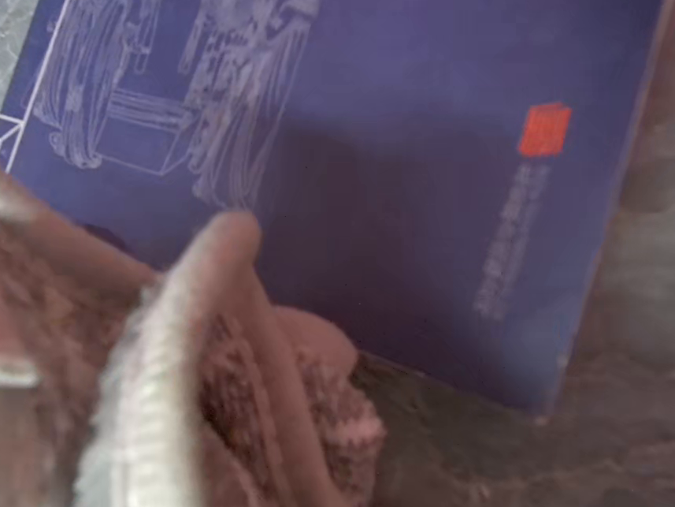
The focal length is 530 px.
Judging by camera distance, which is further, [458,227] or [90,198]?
[90,198]

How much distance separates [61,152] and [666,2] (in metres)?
0.116

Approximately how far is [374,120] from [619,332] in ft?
0.184

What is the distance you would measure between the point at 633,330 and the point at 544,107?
4.3cm

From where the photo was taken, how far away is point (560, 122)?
0.090 m

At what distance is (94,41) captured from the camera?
0.123 meters

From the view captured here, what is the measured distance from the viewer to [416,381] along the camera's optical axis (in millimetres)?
110

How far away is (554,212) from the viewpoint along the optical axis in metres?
0.089

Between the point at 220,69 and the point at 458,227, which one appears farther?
the point at 220,69

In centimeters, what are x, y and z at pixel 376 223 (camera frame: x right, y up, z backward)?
(0.6, 0.5, -9.8)

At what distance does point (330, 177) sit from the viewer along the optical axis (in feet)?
0.335

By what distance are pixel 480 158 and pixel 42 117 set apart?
10.1 cm

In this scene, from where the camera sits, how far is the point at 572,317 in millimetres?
88

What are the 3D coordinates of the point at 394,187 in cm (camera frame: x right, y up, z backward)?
(0.9, 1.1, -9.8)

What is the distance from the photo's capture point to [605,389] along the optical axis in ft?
0.351

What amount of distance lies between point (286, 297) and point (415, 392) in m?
0.031

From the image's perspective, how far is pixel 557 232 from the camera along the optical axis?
88mm

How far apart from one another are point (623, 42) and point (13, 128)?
12.6cm

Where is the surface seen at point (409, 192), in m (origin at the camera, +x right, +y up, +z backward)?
(0.011, 0.010, -0.097)

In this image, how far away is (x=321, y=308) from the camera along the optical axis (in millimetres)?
99

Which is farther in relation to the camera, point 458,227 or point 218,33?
point 218,33
